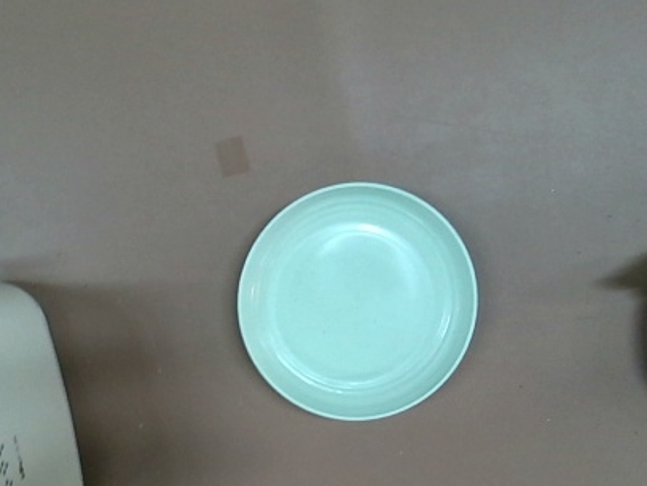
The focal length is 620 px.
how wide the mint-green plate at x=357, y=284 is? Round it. 20 cm
